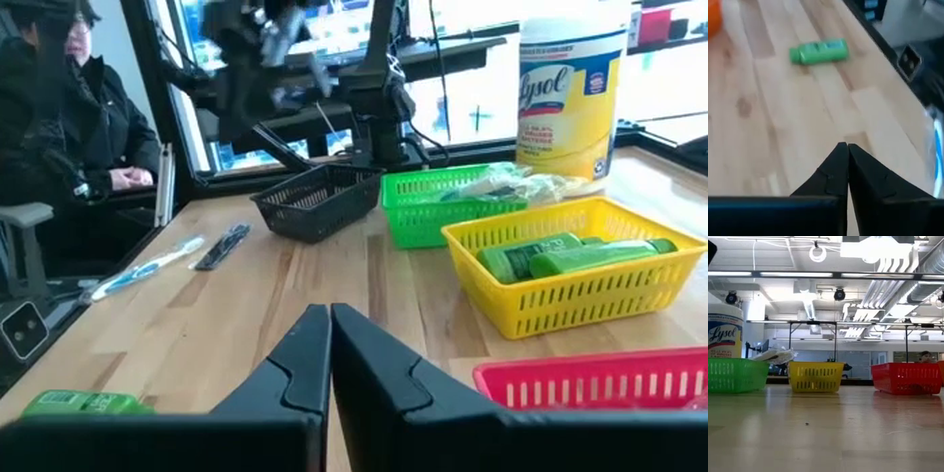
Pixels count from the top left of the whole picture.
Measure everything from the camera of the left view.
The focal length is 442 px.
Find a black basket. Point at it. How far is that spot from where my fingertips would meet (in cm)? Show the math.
Where the fingertips would meet: at (336, 320), depth: about 10.9 cm
Black basket: at (323, 203), depth: about 54.1 cm
Ahead = object depth - fingertip depth = 54.1 - 10.9 = 43.2 cm
Right of the fingertips: about 2.5 cm
Down from the fingertips: about -7.0 cm
Distance = sqrt(ahead^2 + right^2 + down^2) = sqrt(43.2^2 + 2.5^2 + (-7.0)^2) = 43.8 cm
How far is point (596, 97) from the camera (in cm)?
49.4
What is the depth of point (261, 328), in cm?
41.4
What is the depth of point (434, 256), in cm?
47.9
